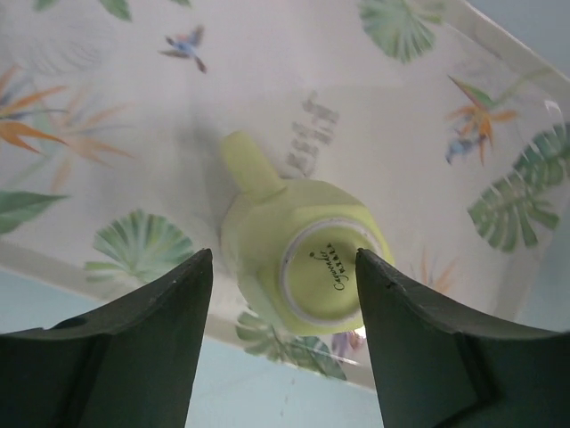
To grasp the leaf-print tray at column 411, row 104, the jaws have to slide right.
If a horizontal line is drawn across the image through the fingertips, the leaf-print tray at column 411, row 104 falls above it.
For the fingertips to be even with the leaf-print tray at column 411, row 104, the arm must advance 0.162 m.
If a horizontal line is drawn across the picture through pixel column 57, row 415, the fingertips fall above it.
